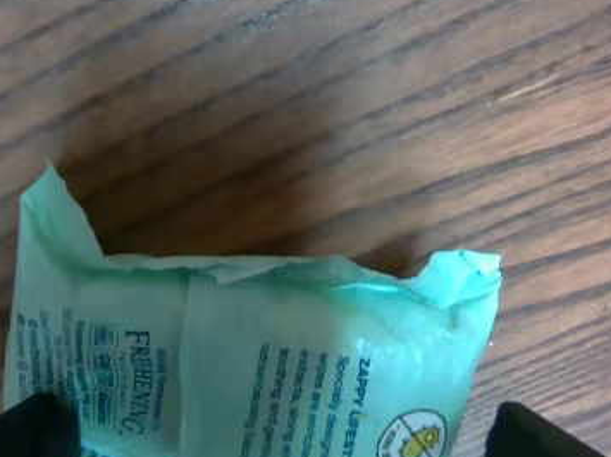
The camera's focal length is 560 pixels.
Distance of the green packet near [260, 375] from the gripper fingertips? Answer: 15 millimeters
